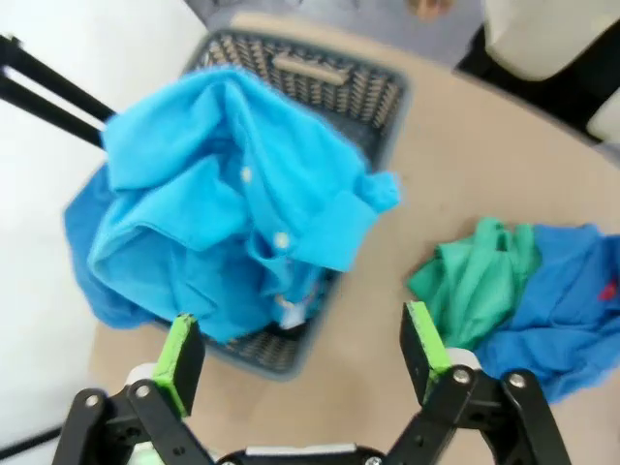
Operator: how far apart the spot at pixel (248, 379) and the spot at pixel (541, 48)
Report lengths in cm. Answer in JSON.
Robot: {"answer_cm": 60.5}
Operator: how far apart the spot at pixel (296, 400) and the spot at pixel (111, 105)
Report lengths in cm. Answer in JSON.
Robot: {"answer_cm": 74.0}
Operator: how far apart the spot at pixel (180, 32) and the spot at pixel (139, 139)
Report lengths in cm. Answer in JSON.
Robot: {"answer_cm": 106.8}
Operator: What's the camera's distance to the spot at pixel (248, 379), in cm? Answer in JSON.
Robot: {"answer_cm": 40.7}
